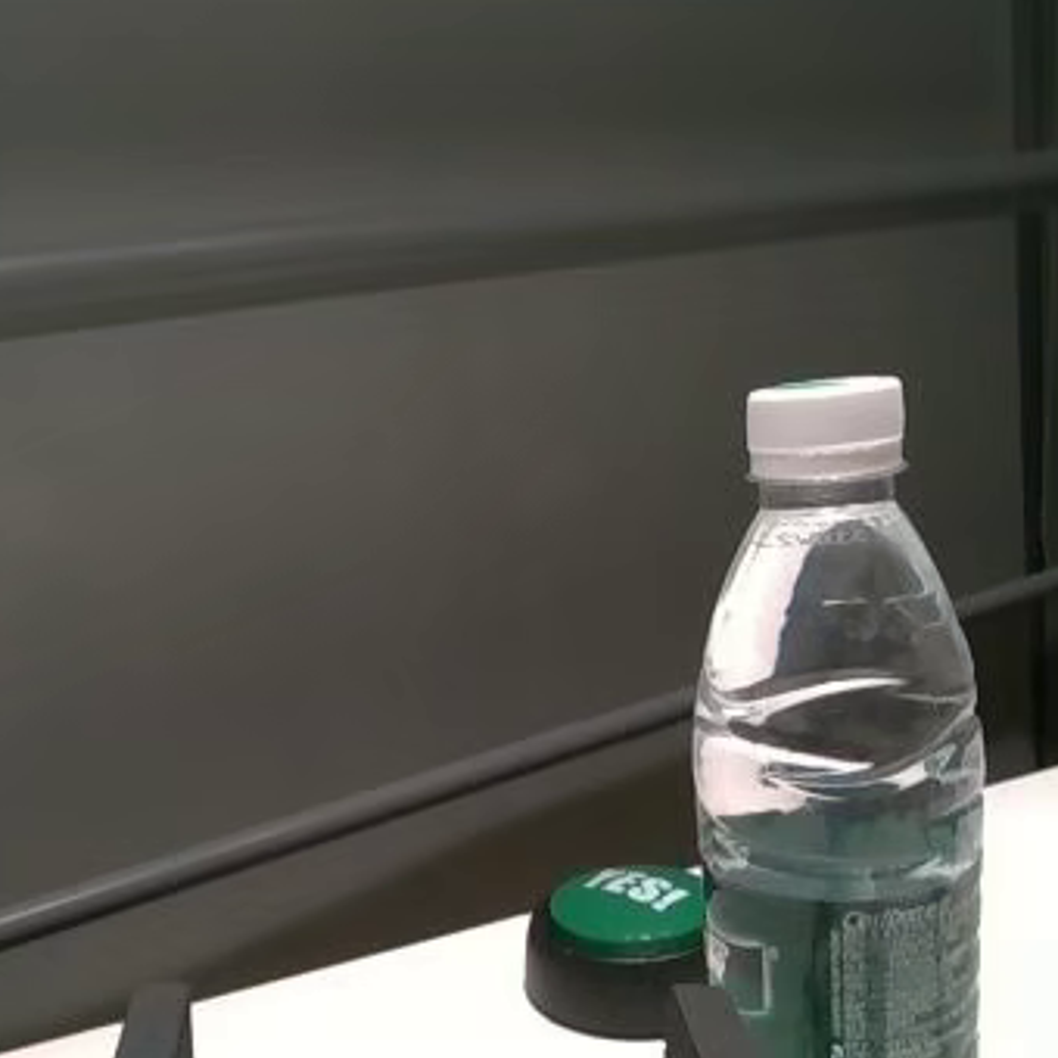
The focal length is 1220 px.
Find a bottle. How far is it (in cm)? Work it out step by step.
Location: (835, 707)
Opposite edges: (704, 860), (978, 860)
Size in the image = 978 - 704 = 274 px
Real size ≈ 5.8 cm
Depth = focal length × real size / size in the image = 1220 × 5.8 / 274 = 25.8 cm
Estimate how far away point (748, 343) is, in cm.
111.6
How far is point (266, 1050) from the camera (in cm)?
46.6
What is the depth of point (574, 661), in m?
1.108
